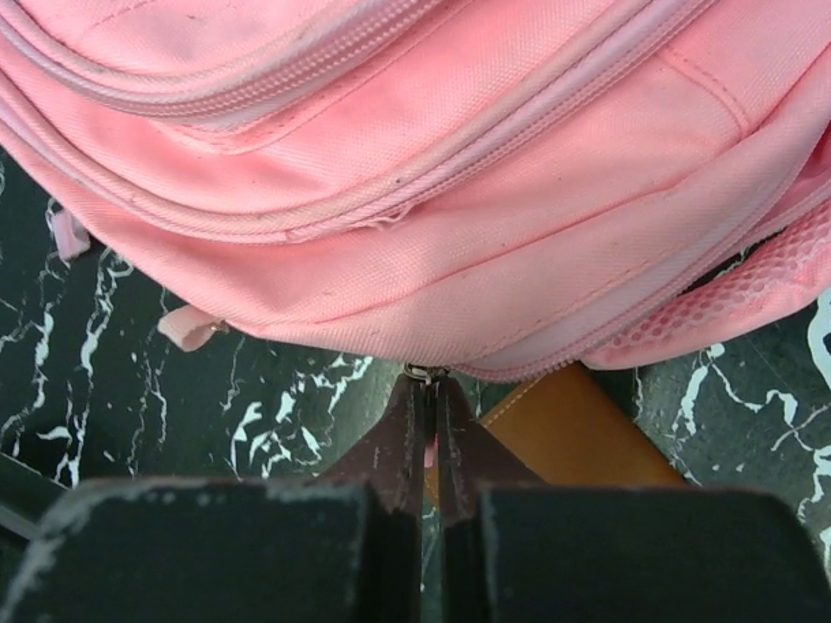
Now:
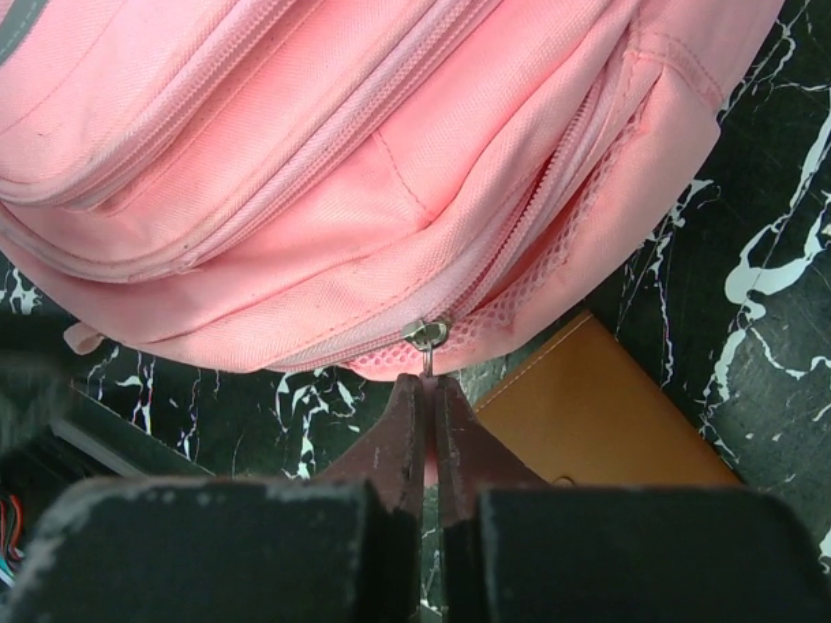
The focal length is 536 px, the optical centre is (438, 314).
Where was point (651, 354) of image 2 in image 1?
[623, 392]
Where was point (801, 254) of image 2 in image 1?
hidden
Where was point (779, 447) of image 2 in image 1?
[743, 477]
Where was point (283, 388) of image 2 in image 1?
[240, 436]
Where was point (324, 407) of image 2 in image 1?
[286, 455]
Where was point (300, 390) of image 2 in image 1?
[260, 437]
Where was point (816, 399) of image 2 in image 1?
[772, 430]
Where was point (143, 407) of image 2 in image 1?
[71, 462]
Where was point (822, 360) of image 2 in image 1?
[775, 393]
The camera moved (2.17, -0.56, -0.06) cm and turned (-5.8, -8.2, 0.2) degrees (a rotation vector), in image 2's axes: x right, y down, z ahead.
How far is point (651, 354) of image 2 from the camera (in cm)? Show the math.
In image 1: (623, 392)
Lens distortion: small
With the camera's turn undone = (623, 392) rotated by (5.8, 8.2, -0.2) degrees = (712, 339)
Parallax in x = 712 - 651 = 61 px
Pixels from centre = 712 - 438 = 274 px
Depth = (focal length * move right - pixels from centre * move ahead) / parallax = (536 * 2.17 - 274 * (-0.06)) / 61 = (1163.12 - (-16.44)) / 61 = 1179.56 / 61 = 19.3 cm
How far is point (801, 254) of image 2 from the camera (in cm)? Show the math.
In image 1: hidden, so can't triangulate
Depth by eye ~ 17.7 cm
